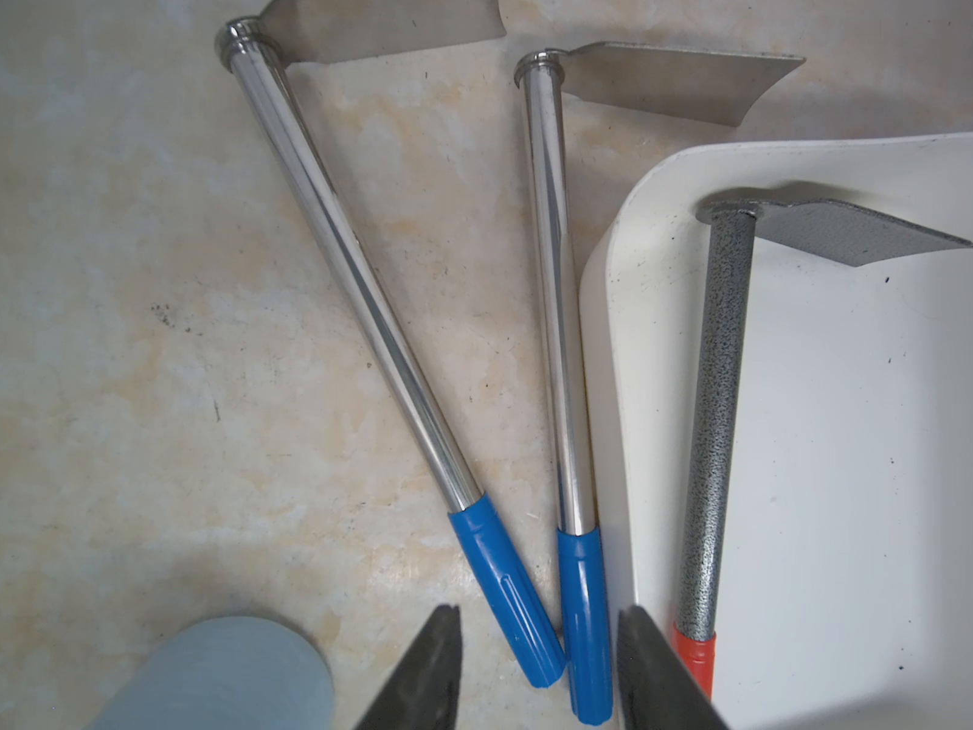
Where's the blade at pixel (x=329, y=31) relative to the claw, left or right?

Left

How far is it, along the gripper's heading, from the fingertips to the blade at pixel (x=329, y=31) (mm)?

~185 mm

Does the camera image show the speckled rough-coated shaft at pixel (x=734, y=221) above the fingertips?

Yes

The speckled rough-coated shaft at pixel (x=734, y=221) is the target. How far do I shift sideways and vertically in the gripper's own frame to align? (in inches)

4.2 in right and 2.4 in up

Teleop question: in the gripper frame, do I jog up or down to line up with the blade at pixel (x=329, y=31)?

Up

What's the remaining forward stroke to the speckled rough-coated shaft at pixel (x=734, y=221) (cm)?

~15.2 cm

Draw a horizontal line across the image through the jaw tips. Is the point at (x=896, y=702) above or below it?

Below

